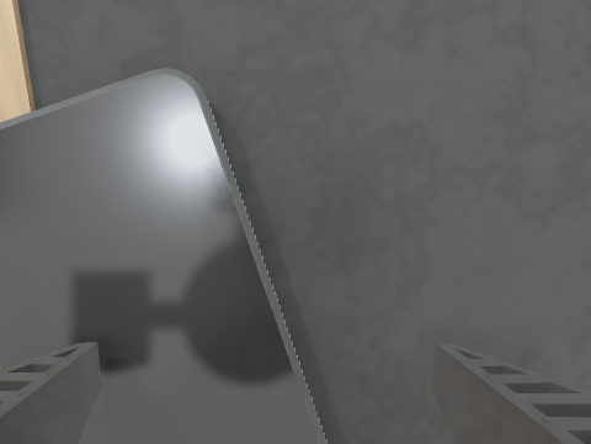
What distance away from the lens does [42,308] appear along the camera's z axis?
0.10m

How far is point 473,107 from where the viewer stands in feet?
0.38

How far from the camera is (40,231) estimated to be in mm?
96

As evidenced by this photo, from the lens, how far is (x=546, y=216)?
4.76 inches

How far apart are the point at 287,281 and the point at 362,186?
0.03 metres

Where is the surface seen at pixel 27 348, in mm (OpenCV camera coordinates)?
(-66, 31, 98)

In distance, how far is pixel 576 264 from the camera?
4.86 inches

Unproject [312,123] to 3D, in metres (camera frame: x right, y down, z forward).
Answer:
(0.004, -0.026, 0.111)

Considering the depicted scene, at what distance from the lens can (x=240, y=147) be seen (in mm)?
110

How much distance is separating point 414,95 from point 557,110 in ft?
0.13

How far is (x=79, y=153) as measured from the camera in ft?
0.31

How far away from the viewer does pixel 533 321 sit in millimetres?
124

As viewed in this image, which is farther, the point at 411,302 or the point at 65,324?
the point at 411,302

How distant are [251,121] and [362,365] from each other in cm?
7.4

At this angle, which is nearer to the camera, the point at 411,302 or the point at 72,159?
the point at 72,159

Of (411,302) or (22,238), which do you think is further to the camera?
(411,302)

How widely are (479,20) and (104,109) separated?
98mm

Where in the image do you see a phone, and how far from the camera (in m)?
[126, 263], 0.099 m
